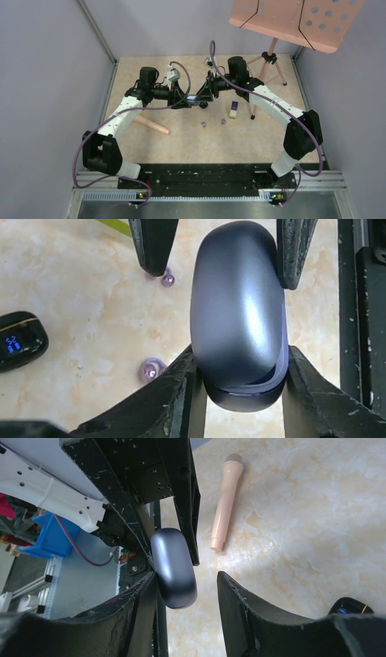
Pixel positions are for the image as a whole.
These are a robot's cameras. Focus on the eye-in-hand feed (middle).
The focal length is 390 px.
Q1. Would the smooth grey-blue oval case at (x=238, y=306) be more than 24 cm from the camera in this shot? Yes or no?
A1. no

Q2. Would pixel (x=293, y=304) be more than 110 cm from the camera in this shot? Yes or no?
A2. no

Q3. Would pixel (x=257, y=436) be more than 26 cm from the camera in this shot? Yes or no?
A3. yes

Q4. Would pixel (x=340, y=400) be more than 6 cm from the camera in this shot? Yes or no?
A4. yes

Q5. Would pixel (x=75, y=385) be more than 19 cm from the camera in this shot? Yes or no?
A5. yes

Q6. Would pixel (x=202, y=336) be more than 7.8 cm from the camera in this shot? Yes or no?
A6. yes

